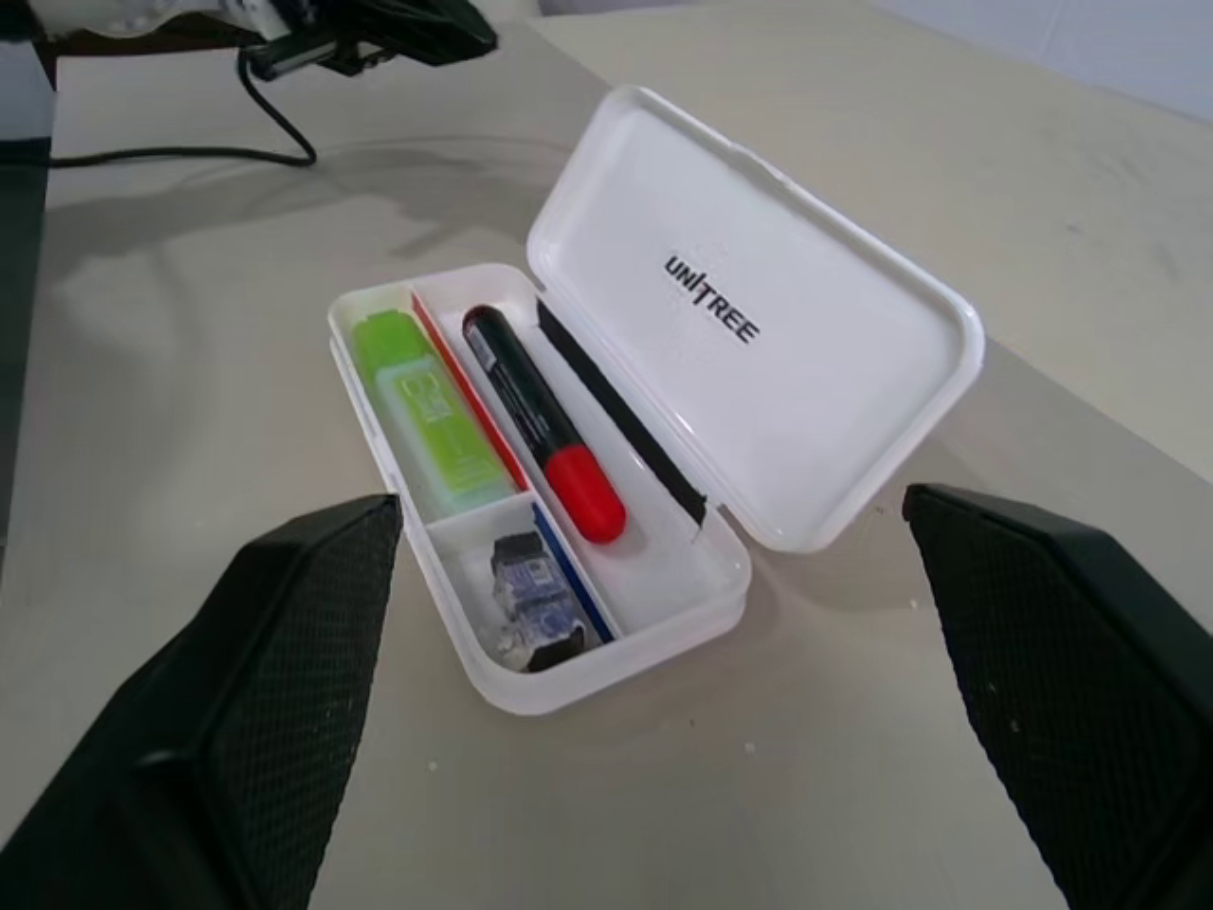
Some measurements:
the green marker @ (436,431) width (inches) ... 1
